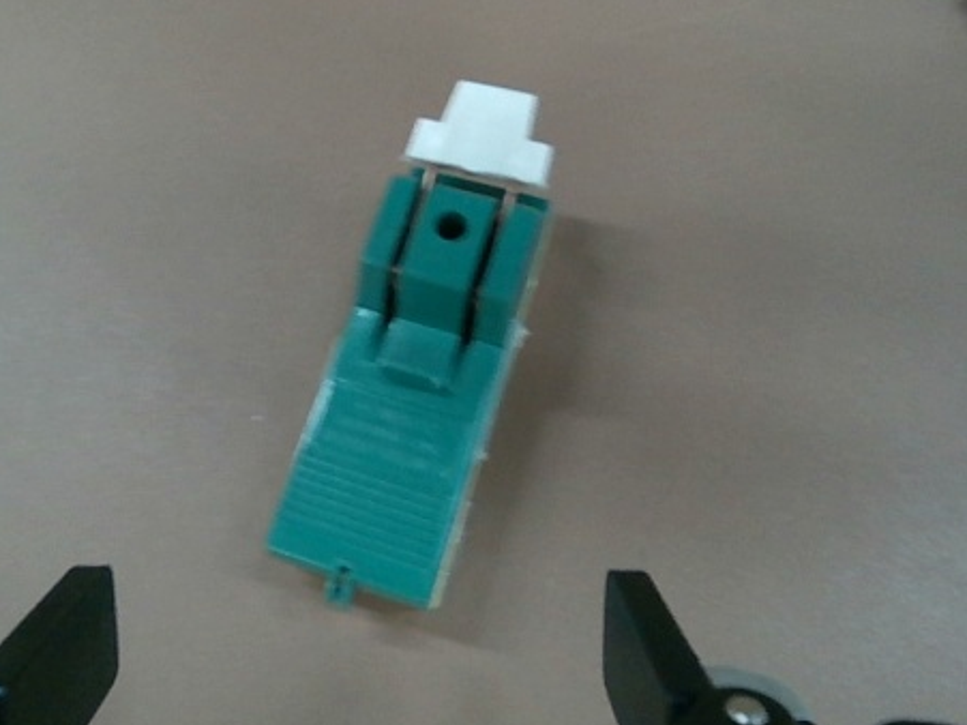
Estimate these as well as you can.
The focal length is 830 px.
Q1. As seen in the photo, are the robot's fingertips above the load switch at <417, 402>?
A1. No.

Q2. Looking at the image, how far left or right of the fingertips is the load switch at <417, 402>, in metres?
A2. Should be 0.012 m right.

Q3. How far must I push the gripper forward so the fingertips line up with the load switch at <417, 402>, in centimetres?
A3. 5.2 cm in the pointing direction.

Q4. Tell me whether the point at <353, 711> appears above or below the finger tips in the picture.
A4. In the picture, the point at <353, 711> is below the finger tips.

